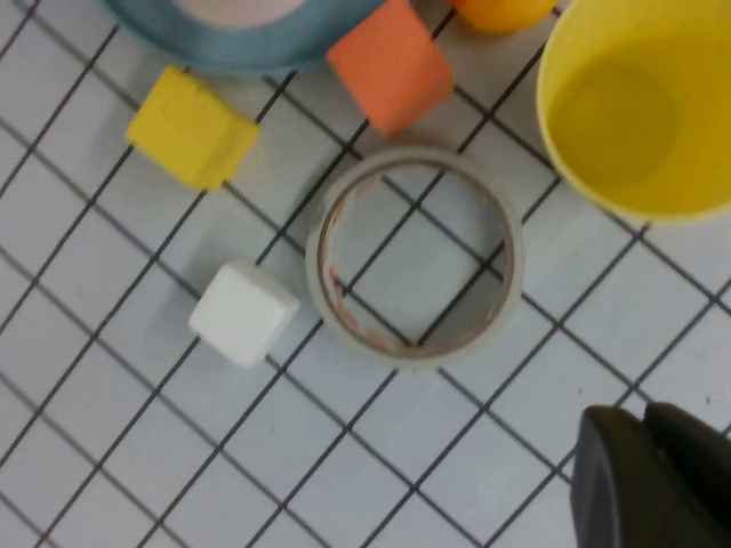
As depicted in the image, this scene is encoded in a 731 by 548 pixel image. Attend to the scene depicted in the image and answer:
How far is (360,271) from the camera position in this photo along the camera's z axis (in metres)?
0.313

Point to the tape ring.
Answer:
(414, 257)

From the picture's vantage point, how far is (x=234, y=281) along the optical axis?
0.301 meters

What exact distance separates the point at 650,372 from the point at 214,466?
0.656 feet

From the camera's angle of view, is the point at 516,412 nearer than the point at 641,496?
No

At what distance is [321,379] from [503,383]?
0.082 meters

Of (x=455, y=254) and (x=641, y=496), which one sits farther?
(x=455, y=254)

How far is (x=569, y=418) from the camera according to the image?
302mm

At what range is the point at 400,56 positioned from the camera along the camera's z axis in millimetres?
278

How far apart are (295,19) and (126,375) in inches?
7.17

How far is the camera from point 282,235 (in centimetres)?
32.0

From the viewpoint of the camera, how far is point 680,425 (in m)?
0.103

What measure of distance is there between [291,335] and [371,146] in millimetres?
92

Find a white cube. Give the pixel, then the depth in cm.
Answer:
[241,313], 29.9 cm

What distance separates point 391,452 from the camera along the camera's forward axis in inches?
12.36

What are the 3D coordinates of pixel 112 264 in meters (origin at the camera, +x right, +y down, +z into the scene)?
(-0.122, -0.008, 0.333)

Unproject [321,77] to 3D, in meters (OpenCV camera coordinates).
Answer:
(-0.021, -0.092, 0.314)

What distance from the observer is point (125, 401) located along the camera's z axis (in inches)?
13.12

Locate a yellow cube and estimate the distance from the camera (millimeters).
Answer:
[193, 127], 291 millimeters
